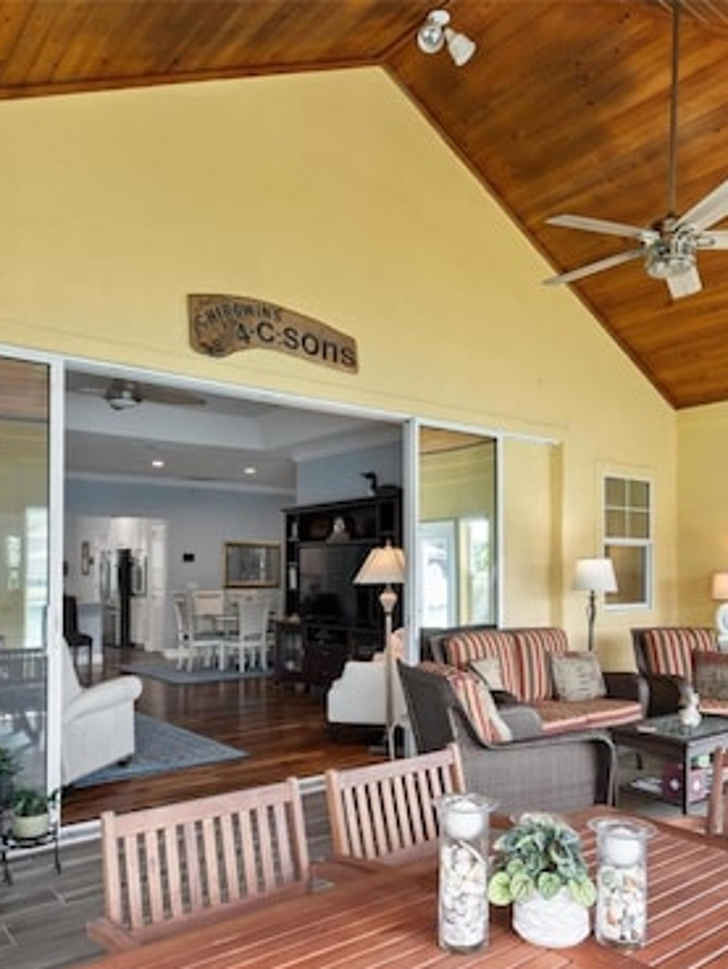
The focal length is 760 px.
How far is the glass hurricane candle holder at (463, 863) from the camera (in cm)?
137.9
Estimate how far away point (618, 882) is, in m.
1.40
